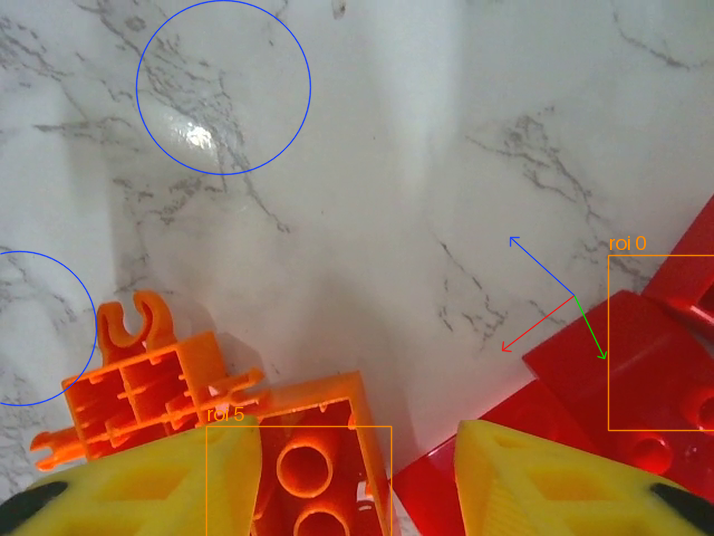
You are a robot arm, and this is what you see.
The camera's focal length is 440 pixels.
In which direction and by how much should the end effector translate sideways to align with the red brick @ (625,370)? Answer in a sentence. Seen from the wrist camera, the red brick @ (625,370) is offset from the fingertips by 2.4 inches right.
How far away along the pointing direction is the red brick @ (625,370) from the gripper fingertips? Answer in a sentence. The approach-axis offset between the TCP and the red brick @ (625,370) is 0.5 inches.
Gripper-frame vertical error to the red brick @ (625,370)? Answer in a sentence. Viewed through the wrist-mounted camera, the red brick @ (625,370) is displaced vertically from the gripper's boresight by 0.4 inches up.
